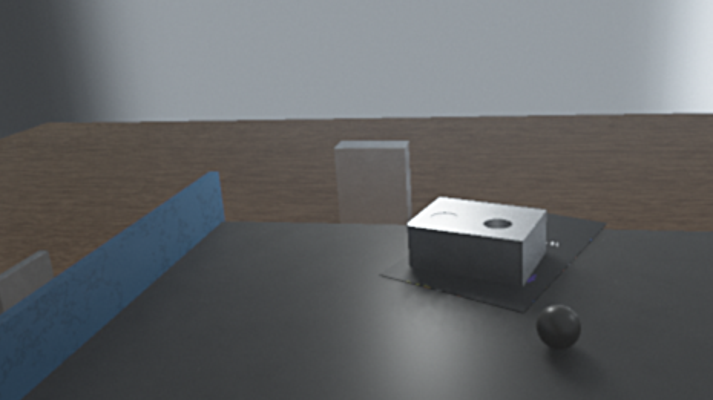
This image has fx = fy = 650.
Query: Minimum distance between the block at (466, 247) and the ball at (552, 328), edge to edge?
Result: 14.0 cm.
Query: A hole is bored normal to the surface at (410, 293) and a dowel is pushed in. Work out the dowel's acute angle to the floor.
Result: 89 degrees.
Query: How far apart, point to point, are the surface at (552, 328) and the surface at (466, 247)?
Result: 24.6 cm.
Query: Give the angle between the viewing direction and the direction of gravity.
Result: 71 degrees.
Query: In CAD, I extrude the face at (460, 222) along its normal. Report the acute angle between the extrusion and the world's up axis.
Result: 3 degrees.
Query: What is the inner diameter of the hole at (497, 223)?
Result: 4.9 cm.
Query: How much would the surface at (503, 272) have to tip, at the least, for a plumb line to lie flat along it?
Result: 0 degrees.
